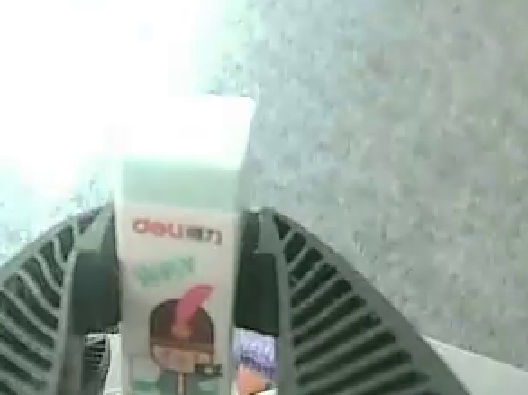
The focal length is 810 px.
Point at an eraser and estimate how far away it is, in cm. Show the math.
Position in the image: (179, 188)
Edges: (121, 281), (234, 288)
Apparent size = sqrt((234 - 121)^2 + (288 - 281)^2) = 113 px
Real size ≈ 1.7 cm
Distance = focal length * real size / apparent size = 810 * 1.7 / 113 = 12.2 cm
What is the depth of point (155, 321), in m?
0.128
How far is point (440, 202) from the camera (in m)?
0.415
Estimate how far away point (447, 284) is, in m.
0.385
